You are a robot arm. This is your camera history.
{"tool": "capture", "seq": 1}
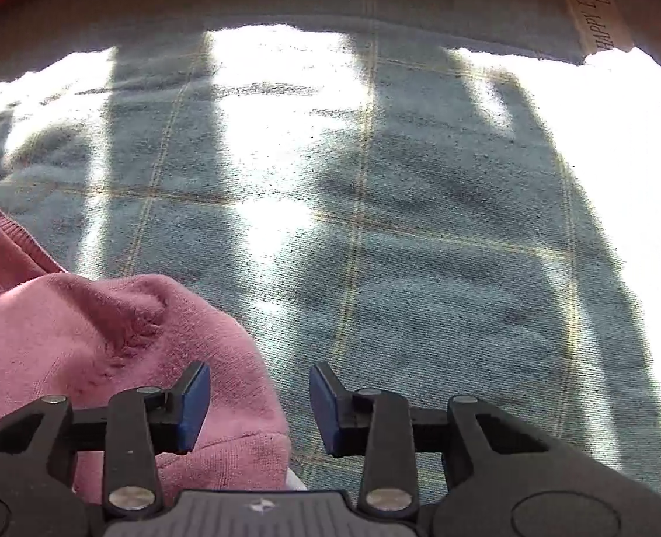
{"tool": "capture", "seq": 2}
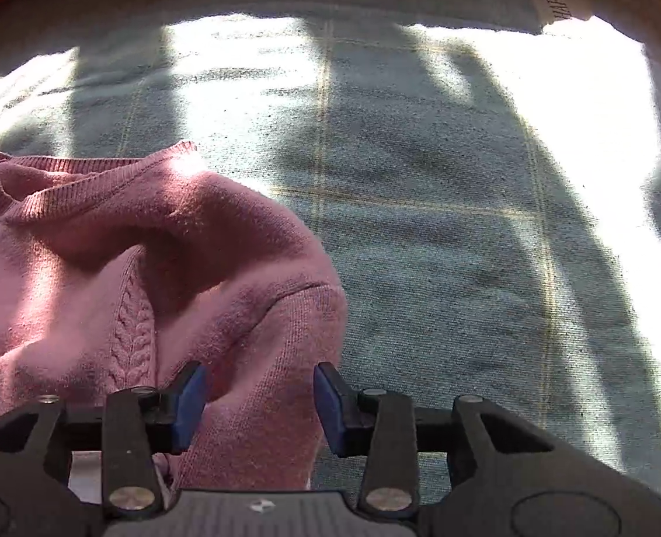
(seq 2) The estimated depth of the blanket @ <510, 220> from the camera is 275 millimeters.
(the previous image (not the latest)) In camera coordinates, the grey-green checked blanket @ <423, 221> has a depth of 287 millimeters.
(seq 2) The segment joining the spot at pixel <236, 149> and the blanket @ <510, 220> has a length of 195 millimeters.
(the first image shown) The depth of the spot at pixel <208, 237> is 291 millimeters.
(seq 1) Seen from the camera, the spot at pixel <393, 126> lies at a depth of 306 millimeters.
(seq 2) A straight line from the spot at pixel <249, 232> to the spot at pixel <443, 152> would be 160 millimeters long.
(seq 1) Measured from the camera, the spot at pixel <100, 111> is 340 millimeters away.
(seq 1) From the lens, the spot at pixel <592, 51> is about 324 millimeters away.
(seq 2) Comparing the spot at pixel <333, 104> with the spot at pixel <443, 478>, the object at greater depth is the spot at pixel <333, 104>.
